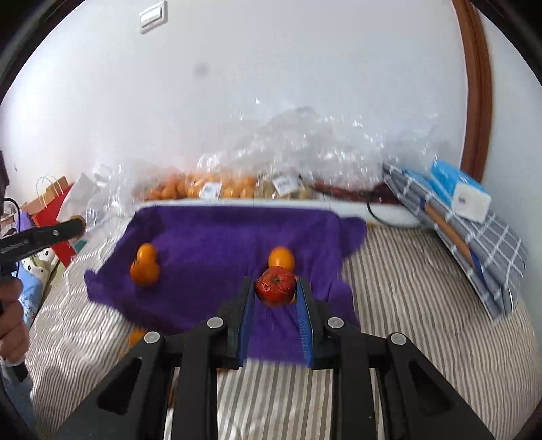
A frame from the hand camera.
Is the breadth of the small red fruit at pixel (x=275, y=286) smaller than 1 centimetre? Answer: no
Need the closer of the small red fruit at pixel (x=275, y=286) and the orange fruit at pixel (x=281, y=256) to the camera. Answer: the small red fruit
